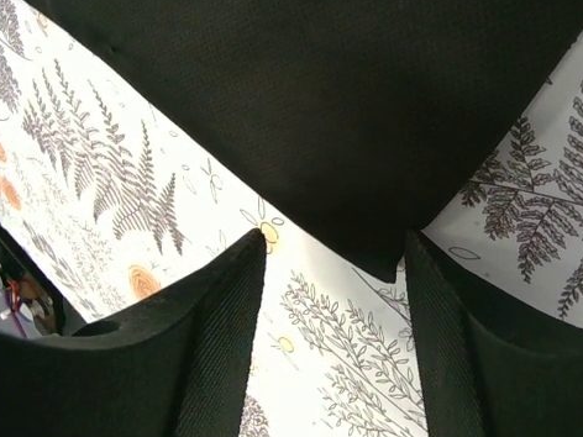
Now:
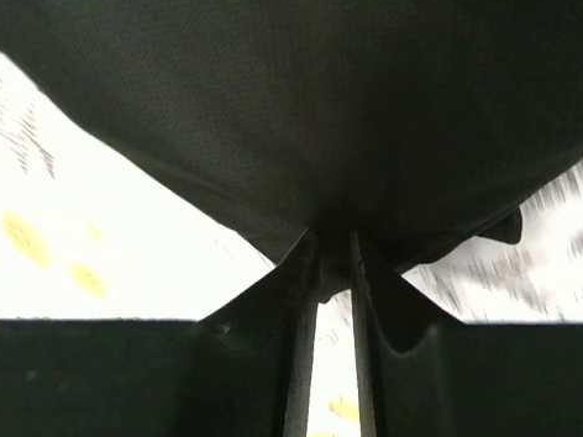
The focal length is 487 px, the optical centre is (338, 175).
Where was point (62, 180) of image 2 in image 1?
[186, 254]
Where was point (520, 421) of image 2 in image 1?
on the gripper
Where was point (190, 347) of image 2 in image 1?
on the gripper
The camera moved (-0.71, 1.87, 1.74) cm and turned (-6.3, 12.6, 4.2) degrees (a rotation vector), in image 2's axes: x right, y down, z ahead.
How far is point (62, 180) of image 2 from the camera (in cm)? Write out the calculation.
In image 1: (186, 254)
Lens distortion: small
Corrected for the turn = (186, 254) rotated by (6.3, -12.6, -4.2) degrees = (66, 221)
Disparity in y = 221 - 180 = 41 px
Pixels from centre = 221 - 175 = 46 px
Depth = (focal length * move down - pixels from centre * move ahead) / disparity = (487 * 1.87 - 46 * 1.74) / 41 = (910.69 - 80.04) / 41 = 830.65 / 41 = 20.3 cm
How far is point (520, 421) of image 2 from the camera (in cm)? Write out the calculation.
In image 1: it moves with the camera, so can't triangulate
Depth by eye ≈ 3.0 cm
